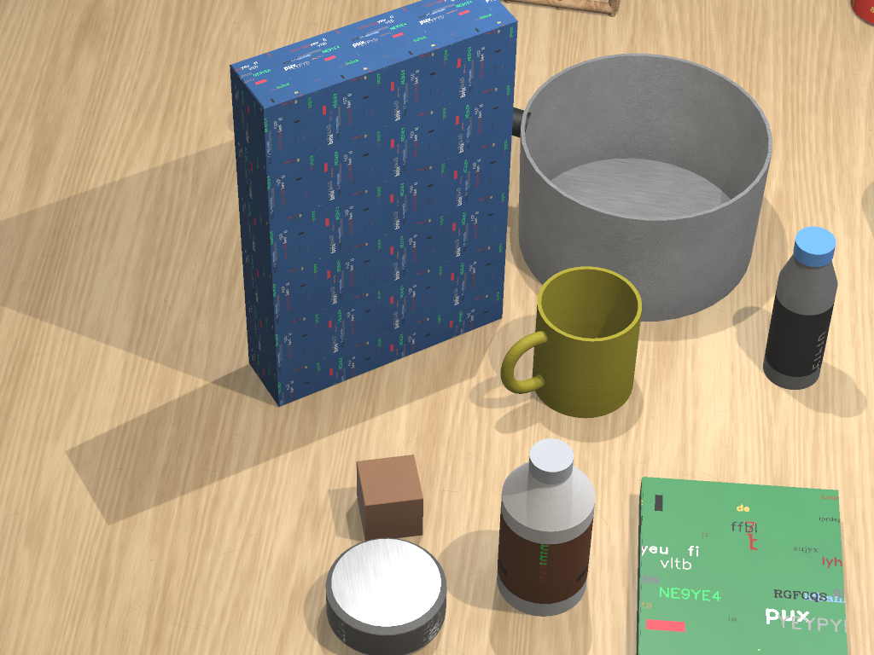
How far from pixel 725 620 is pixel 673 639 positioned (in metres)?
0.041

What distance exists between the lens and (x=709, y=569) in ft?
5.325

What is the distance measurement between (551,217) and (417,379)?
0.165 metres

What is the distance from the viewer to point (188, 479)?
1.706 metres

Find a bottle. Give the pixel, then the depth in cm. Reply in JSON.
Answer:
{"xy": [801, 311], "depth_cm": 171.6}

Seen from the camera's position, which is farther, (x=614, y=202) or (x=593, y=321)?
(x=614, y=202)

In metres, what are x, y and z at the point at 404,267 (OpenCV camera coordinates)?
(-0.024, -0.045, 1.722)

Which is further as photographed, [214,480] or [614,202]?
[614,202]

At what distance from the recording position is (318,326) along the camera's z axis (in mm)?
1717

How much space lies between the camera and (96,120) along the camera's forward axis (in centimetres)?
198.4

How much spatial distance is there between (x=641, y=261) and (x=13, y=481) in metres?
0.509

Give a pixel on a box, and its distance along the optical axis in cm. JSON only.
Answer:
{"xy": [374, 189], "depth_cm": 164.7}

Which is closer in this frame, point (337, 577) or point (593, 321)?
point (337, 577)

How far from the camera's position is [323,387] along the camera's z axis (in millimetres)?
1768

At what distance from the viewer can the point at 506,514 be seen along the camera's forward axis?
1.570 m

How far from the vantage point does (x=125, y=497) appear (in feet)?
5.555

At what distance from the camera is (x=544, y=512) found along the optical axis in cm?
155.1

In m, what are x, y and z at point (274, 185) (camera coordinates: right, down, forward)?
(-0.114, -0.099, 1.592)

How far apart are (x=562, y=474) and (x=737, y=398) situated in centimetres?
27.8
